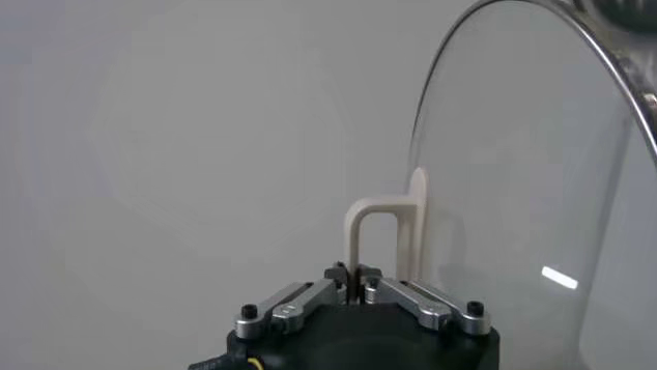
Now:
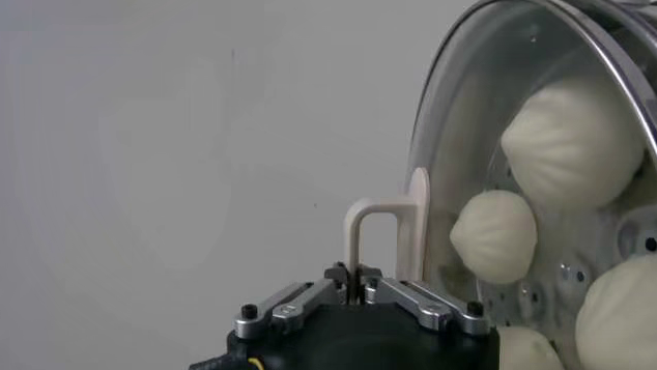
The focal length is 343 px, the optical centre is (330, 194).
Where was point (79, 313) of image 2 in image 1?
[146, 124]
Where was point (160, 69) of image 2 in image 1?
out of view
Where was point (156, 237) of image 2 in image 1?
[226, 35]
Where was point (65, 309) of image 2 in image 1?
[133, 118]
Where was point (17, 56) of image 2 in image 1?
out of view
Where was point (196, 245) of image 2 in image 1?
[268, 44]
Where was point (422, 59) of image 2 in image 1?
out of view
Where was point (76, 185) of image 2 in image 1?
out of view
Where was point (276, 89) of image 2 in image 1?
out of view
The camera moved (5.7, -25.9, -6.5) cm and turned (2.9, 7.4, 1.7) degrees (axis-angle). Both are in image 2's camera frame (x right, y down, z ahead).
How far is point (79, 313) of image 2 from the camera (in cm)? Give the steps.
In image 1: (146, 124)
Lens distortion: small
Without the rotation = (146, 124) rotated by (-2.9, -7.4, -1.7) degrees = (84, 143)
Parallax in y = 143 - 313 = -170 px
Pixels from centre = 143 - 194 = -51 px
Depth = (focal length · move down - pixels from centre · move ahead) / parallax = (343 · (-25.9) - (-51) · (-6.5)) / (-170) = (-8883.7 - 331.5) / (-170) = -9215.2 / (-170) = 54.2 cm
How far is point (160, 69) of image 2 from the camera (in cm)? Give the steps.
In image 1: out of view, so can't triangulate
Estimated depth ≈ 48.7 cm
